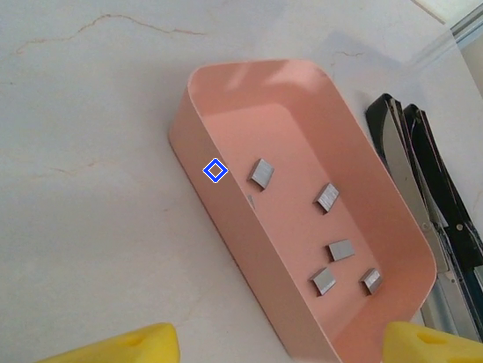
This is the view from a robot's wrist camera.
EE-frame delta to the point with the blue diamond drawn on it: 3 centimetres to the left; 2 centimetres up; 10 centimetres forward.
